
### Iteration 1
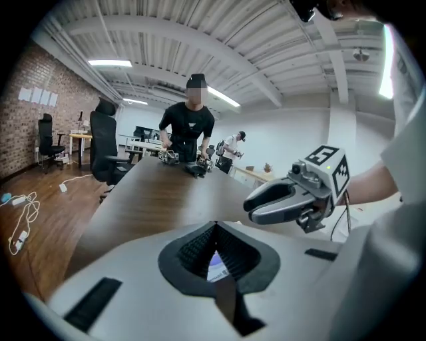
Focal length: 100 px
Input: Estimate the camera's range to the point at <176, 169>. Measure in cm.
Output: 69.3 centimetres.
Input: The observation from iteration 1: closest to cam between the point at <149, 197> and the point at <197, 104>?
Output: The point at <149, 197>.

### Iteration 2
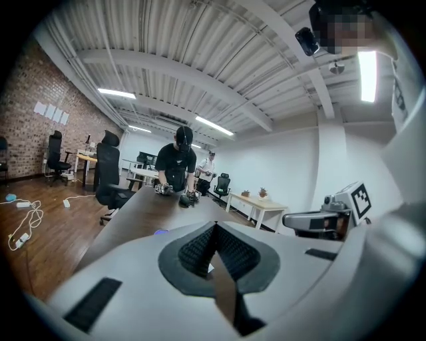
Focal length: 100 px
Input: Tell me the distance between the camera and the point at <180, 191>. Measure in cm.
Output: 124.6 centimetres.
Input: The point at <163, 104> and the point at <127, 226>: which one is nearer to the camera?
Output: The point at <127, 226>.
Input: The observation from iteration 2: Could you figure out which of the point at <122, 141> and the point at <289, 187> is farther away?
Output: The point at <122, 141>.
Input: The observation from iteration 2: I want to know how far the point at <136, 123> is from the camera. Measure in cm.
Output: 425.0 centimetres.
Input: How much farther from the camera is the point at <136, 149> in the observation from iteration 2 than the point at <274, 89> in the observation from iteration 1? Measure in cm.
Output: 271.6 centimetres.
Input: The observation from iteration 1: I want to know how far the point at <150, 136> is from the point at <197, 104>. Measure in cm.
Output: 536.5 centimetres.
